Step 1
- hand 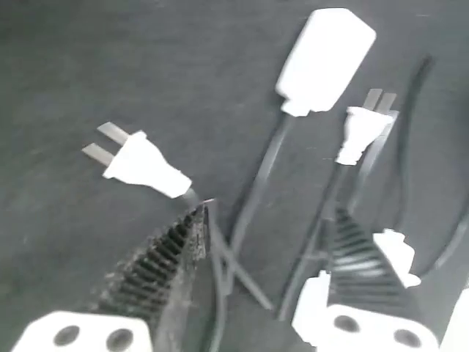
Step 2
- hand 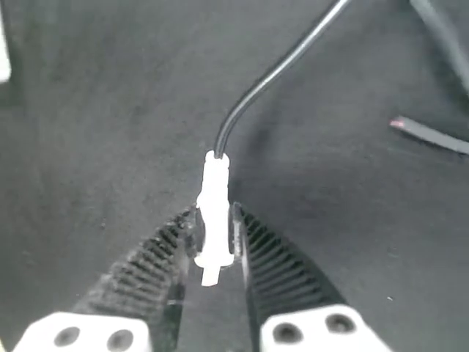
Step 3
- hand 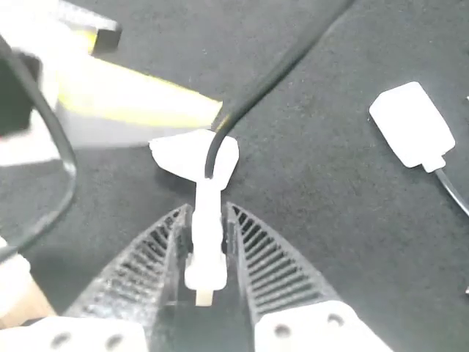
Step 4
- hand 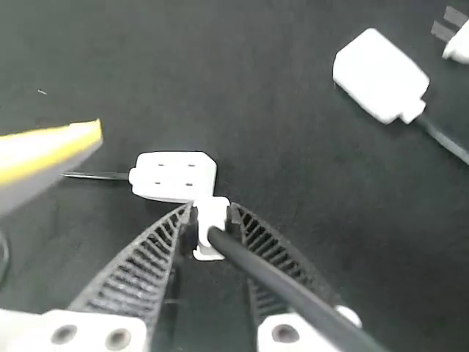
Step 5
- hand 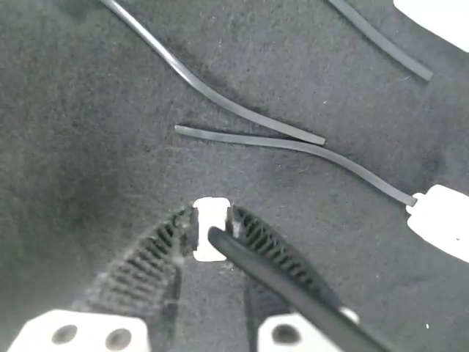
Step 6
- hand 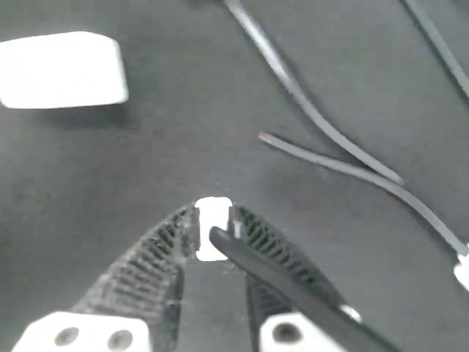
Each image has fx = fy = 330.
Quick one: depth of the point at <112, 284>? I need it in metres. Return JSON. {"estimate_m": 0.089}
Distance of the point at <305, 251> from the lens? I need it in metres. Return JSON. {"estimate_m": 0.192}
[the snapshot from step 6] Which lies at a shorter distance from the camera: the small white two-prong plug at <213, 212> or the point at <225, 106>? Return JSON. {"estimate": "small white two-prong plug at <213, 212>"}
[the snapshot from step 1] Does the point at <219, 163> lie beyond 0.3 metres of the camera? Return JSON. {"estimate": false}
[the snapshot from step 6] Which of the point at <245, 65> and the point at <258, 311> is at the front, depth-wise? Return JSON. {"estimate": "point at <258, 311>"}
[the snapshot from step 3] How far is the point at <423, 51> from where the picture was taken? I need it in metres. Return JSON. {"estimate_m": 0.254}
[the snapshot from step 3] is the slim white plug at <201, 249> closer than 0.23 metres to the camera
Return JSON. {"estimate": true}
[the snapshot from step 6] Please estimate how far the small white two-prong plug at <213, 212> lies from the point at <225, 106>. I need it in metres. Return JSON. {"estimate_m": 0.064}
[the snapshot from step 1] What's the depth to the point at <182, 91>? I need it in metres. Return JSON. {"estimate_m": 0.183}
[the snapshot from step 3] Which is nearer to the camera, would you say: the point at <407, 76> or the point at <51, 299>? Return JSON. {"estimate": "point at <51, 299>"}
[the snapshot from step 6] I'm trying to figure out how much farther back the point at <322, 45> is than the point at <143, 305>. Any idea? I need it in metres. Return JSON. {"estimate_m": 0.079}
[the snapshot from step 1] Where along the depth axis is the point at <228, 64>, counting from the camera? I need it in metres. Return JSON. {"estimate_m": 0.191}
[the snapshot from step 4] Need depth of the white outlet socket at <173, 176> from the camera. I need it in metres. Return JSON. {"estimate_m": 0.204}
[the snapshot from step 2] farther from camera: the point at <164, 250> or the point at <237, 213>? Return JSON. {"estimate": "point at <237, 213>"}
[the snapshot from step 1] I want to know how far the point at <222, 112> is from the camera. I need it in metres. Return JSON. {"estimate_m": 0.198}
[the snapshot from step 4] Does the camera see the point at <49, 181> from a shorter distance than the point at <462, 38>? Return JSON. {"estimate": true}
